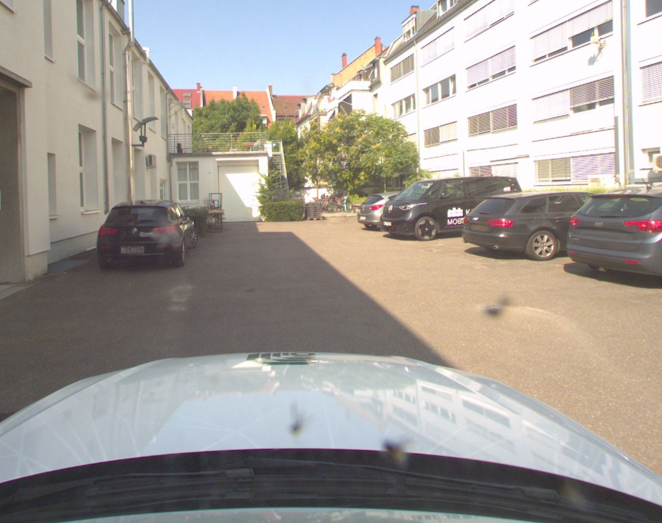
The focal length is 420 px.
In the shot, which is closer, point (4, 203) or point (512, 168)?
point (4, 203)

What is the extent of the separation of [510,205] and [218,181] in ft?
59.5

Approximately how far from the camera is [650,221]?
6581mm

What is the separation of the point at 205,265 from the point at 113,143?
8204mm

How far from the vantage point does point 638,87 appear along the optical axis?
16.8 meters

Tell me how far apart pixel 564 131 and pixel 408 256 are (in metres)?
14.7

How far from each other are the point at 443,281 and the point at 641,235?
9.08ft

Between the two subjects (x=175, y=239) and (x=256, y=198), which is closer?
(x=175, y=239)

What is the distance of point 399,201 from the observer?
13987mm

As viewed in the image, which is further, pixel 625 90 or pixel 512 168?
pixel 512 168

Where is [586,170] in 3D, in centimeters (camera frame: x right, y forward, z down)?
(1100, 1954, -401)

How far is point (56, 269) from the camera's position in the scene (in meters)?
8.41

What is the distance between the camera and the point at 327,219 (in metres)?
24.0

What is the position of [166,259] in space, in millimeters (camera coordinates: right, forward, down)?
(-3544, 8699, -16)

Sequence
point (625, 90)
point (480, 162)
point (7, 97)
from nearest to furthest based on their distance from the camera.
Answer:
point (7, 97) < point (625, 90) < point (480, 162)

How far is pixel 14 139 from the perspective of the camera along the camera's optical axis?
20.9ft

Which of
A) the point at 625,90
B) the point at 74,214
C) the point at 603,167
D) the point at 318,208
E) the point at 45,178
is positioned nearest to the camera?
the point at 45,178

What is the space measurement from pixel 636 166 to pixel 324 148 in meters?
18.6

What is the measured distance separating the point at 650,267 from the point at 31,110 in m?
10.3

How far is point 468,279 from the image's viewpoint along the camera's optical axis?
300 inches

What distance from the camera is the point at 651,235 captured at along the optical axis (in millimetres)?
6557

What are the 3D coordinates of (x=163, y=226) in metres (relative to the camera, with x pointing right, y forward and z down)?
(-3.37, 8.02, -0.67)

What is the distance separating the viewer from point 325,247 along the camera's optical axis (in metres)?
12.0
